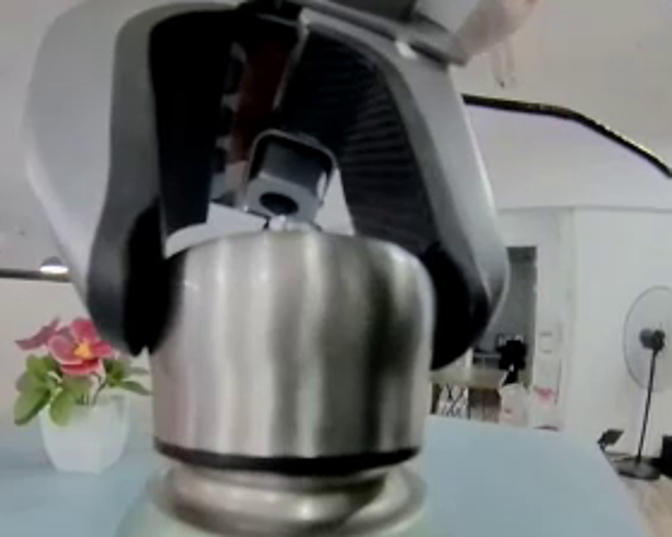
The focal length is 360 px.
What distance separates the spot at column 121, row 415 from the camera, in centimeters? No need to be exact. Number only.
28
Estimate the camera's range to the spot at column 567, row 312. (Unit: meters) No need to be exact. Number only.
3.24
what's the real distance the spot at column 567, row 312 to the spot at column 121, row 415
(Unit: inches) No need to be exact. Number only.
149
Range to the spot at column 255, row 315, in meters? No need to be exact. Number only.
0.06
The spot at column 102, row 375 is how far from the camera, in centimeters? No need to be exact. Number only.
26
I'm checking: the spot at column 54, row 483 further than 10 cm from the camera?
yes
